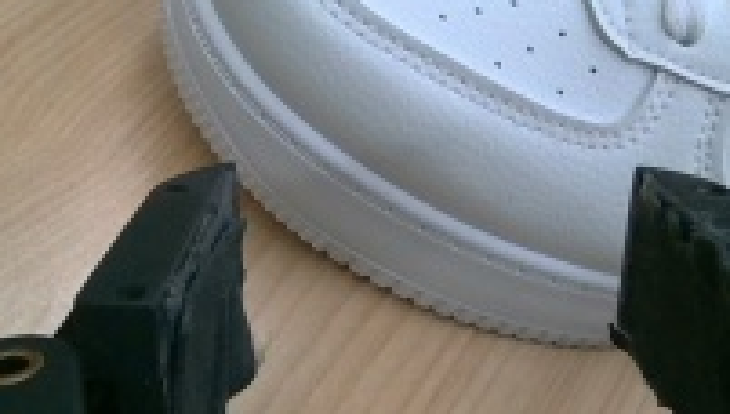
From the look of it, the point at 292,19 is 140 mm from the camera.
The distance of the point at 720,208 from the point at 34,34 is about 152 mm.
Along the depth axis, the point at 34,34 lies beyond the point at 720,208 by 89 mm.
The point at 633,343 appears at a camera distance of 103 mm.
